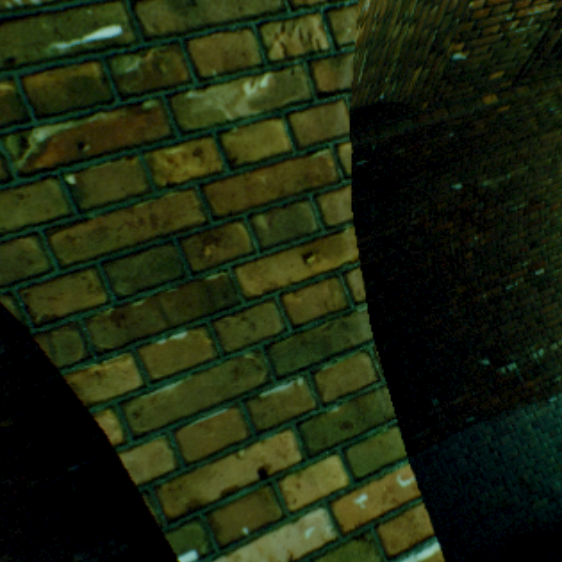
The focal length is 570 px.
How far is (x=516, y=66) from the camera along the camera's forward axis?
4.26 metres

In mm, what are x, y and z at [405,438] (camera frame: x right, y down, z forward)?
(1406, 1771, 6134)

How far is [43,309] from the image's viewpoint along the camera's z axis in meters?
1.24

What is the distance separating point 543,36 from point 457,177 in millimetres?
1790

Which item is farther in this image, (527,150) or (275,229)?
(527,150)

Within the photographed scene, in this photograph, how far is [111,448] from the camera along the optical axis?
19.0 feet

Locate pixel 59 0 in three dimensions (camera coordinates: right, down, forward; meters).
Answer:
(-0.40, -0.52, 1.22)

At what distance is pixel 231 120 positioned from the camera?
51.3 inches

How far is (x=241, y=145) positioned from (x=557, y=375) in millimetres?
6339

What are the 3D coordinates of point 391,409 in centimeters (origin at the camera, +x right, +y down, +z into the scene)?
(26, 30, 128)

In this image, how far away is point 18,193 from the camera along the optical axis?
1240 mm

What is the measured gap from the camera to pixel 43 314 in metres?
1.24

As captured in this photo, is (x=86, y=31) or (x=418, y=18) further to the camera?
(x=418, y=18)

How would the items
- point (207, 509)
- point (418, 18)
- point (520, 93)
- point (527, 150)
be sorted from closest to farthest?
1. point (207, 509)
2. point (418, 18)
3. point (520, 93)
4. point (527, 150)

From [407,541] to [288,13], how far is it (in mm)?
1191

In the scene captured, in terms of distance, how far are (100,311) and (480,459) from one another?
19.2ft

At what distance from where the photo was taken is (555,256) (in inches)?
259

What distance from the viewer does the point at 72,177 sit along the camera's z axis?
1255 mm

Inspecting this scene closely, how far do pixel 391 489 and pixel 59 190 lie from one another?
93cm

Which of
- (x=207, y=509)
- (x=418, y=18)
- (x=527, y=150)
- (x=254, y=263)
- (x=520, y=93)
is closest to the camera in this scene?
(x=207, y=509)

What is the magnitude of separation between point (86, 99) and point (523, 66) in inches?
158

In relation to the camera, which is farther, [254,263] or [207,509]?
[254,263]

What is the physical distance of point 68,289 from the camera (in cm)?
125
